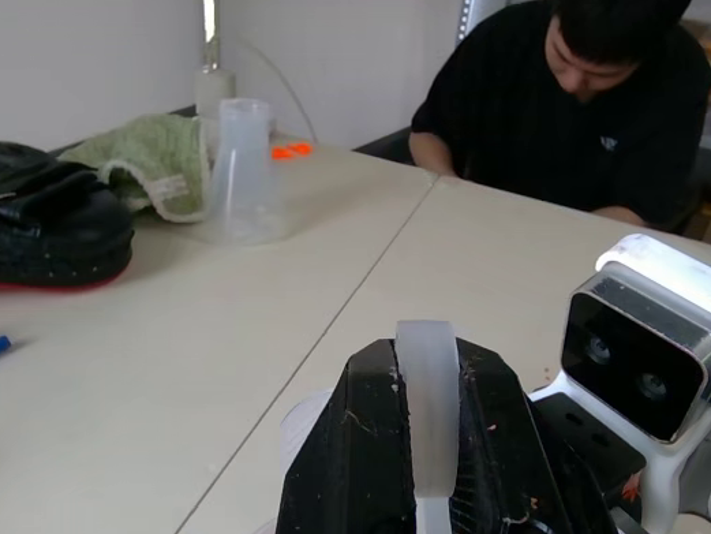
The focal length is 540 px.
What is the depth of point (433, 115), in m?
1.055
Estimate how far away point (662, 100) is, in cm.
87.5
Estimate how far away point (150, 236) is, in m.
0.528
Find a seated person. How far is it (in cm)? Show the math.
Location: (572, 99)
Edges: (455, 50), (705, 113)
Apparent size = sqrt((705 - 455)^2 + (113 - 50)^2) = 258 px
True size: about 44.2 cm
Distance from the camera = focal length * true size / apparent size = 540 * 44.2 / 258 = 92.5 cm
